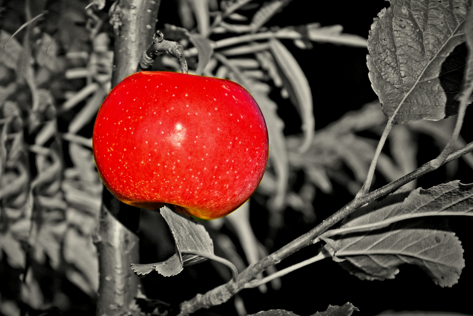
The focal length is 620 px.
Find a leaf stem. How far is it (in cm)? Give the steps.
Location: (286, 270)
Edge pixels: (244, 288), (328, 253)
Span in the image = √((328 − 244)² + (288 − 253)²) = 91 px
Physical span ≈ 3.9 cm
Depth = focal length × physical span / span in the image = 620 × 3.9 / 91 = 26.6 cm
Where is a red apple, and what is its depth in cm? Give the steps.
Location: (180, 142)
Edge pixels: (94, 128), (267, 156)
Span in the image = √((267 − 94)² + (156 − 128)²) = 175 px
Physical span ≈ 7.5 cm
Depth = focal length × physical span / span in the image = 620 × 7.5 / 175 = 26.6 cm
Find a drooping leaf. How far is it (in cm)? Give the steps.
Location: (400, 252)
Edge pixels: (326, 248), (462, 255)
Span in the image = √((462 − 326)² + (255 − 248)²) = 136 px
Physical span ≈ 6.1 cm
Depth = focal length × physical span / span in the image = 620 × 6.1 / 136 = 27.8 cm
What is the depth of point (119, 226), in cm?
30.0
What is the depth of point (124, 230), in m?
0.300
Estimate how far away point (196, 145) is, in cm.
26.0
